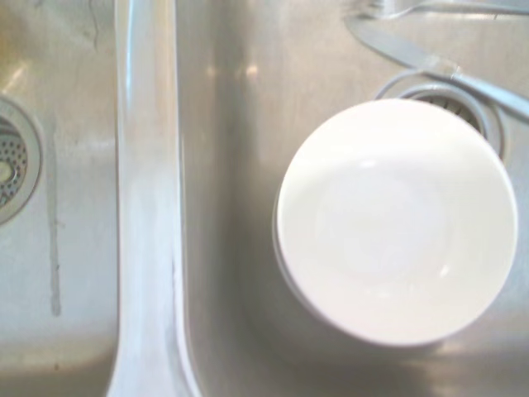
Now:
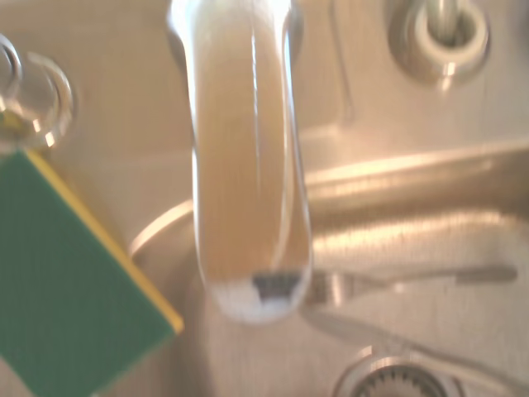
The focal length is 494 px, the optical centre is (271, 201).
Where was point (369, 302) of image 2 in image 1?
[416, 22]
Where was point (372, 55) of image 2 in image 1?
out of view
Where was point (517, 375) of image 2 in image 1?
out of view
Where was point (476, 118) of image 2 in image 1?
out of view
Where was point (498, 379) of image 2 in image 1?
out of view
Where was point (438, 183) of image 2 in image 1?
out of view
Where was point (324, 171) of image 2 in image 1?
out of view
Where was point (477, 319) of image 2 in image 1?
[525, 51]
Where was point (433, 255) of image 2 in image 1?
out of view
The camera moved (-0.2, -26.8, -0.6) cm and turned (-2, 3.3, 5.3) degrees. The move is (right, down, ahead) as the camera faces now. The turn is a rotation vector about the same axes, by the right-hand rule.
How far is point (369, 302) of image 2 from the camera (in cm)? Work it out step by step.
Same point in image 1: (416, 22)
Lens distortion: small
Corrected for the turn = (416, 22) rotated by (2, -3.3, -5.3) degrees = (370, -6)
Disparity in y = -6 - 302 = -308 px
Pixels from centre = -6 - 201 = -207 px
Depth = (focal length · move down - pixels from centre · move ahead) / disparity = (494 · (-26.8) - (-207) · (-0.6)) / (-308) = (-13239.2 - 124.2) / (-308) = -13363.4 / (-308) = 43.4 cm
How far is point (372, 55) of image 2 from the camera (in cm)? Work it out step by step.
Same point in image 1: out of view, so can't triangulate
Depth by eye ≈ 44.8 cm
